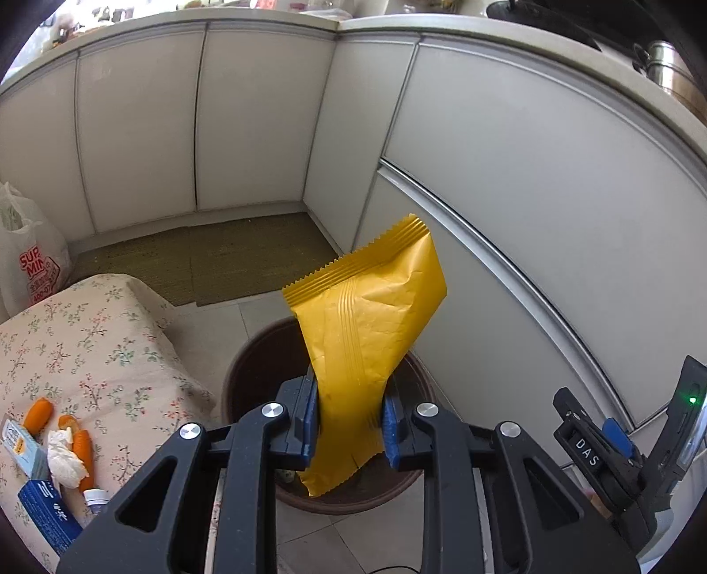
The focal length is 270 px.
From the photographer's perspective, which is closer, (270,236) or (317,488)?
(317,488)

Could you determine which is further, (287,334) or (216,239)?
(216,239)

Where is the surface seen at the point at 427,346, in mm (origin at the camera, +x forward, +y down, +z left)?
(575, 120, -173)

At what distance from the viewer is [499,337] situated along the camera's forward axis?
0.406 m

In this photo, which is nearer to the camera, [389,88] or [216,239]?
[389,88]

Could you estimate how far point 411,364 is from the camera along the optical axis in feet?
1.158

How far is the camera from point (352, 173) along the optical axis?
2.259ft

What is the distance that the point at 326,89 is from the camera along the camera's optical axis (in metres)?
0.704

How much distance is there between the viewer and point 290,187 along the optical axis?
3.112 feet

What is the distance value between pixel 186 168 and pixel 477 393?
99.3 cm

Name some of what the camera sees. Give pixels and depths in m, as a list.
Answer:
- yellow snack wrapper [369, 340]: 0.091 m
- brown bin [248, 375]: 0.316 m

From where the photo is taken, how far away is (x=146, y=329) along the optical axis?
1.073 feet

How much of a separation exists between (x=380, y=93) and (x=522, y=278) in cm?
51.3

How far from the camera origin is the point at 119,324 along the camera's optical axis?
0.300 meters

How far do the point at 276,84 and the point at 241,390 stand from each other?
830mm

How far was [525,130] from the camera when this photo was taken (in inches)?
11.14

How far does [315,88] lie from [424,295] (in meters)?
0.903

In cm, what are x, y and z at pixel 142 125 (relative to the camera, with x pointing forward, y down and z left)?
(50.1, -48.2, 59.6)
